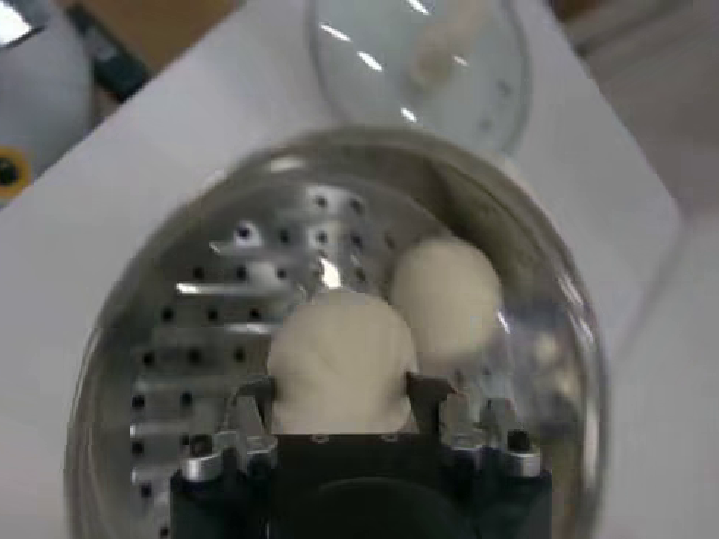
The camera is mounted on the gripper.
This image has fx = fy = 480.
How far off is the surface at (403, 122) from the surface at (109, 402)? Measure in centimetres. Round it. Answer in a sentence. The direct distance between the surface at (109, 402) and the surface at (403, 122) works out to 40 centimeters.
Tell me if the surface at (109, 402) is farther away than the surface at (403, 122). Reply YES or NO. NO
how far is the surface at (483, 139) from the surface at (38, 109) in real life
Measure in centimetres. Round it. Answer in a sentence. The estimated distance from the surface at (483, 139) to the surface at (38, 109) is 74 centimeters.
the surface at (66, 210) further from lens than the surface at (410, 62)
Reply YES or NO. NO
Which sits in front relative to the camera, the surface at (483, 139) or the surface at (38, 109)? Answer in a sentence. In this photo, of the surface at (483, 139) and the surface at (38, 109), the one closer to the camera is the surface at (483, 139).
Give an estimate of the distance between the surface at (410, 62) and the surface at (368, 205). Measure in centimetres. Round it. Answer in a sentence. From the surface at (410, 62) to the surface at (368, 205) it is 29 centimeters.
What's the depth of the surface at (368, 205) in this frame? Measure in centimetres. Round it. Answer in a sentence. The surface at (368, 205) has a depth from the camera of 31 centimeters.
